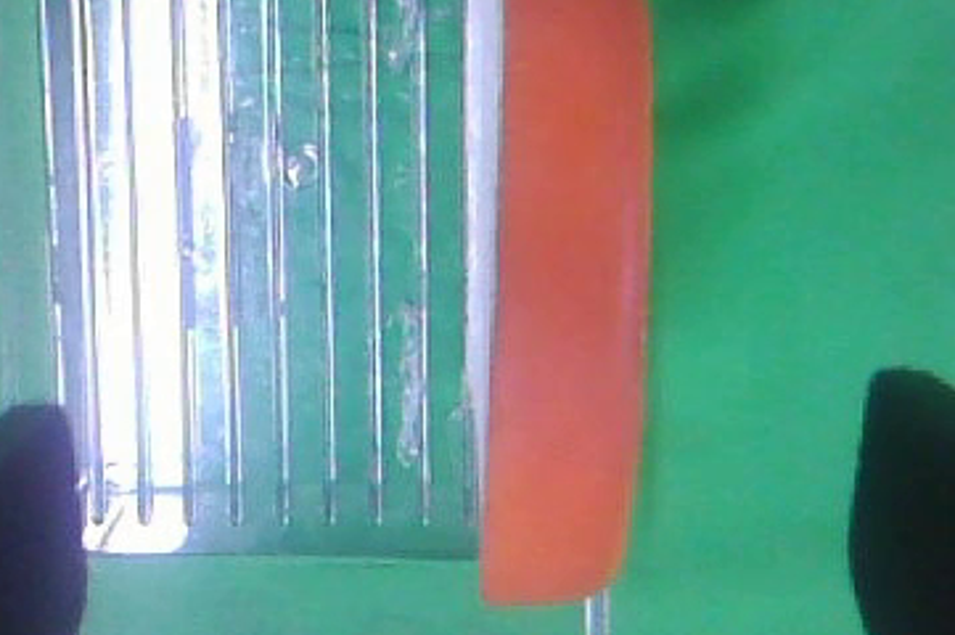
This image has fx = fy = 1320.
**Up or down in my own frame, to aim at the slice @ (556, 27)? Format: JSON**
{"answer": "up"}

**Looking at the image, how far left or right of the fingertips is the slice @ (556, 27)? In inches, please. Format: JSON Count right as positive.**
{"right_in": 0.6}

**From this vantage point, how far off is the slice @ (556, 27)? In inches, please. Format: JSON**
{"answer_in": 6.3}

